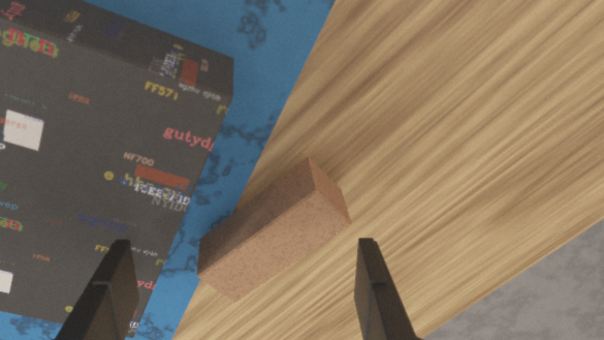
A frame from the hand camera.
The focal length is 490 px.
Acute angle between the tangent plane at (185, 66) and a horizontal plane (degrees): 90°
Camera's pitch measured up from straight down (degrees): 34°
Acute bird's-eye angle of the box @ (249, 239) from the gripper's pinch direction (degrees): 41°
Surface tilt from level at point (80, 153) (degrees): 0°
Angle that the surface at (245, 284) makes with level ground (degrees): 0°
